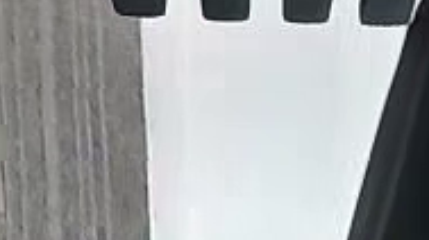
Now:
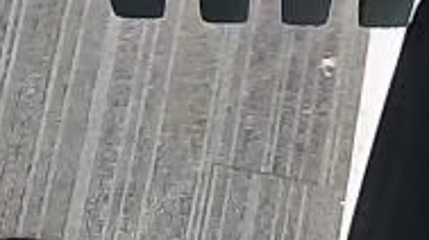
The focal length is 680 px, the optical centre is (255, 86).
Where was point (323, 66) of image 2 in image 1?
out of view
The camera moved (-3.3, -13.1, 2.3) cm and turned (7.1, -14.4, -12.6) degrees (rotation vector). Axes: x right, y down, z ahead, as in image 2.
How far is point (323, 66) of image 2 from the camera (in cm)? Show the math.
In image 1: out of view, so can't triangulate
Depth: about 73.7 cm
